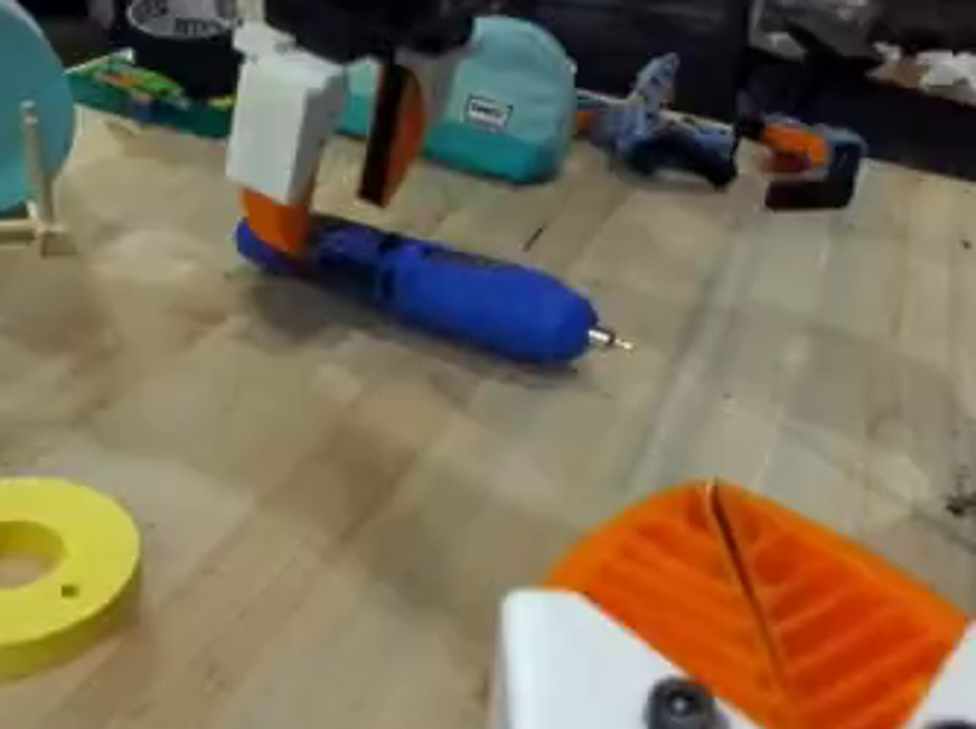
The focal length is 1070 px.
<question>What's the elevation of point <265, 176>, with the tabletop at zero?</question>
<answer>It's 84 mm up.</answer>
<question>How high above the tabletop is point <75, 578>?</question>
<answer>Its height is 15 mm.</answer>
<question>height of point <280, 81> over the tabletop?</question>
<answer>Its height is 129 mm.</answer>
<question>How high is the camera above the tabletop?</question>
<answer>The camera is at 280 mm.</answer>
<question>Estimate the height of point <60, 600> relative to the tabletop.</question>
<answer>Its height is 16 mm.</answer>
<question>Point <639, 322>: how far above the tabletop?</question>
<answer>Its height is 0 mm.</answer>
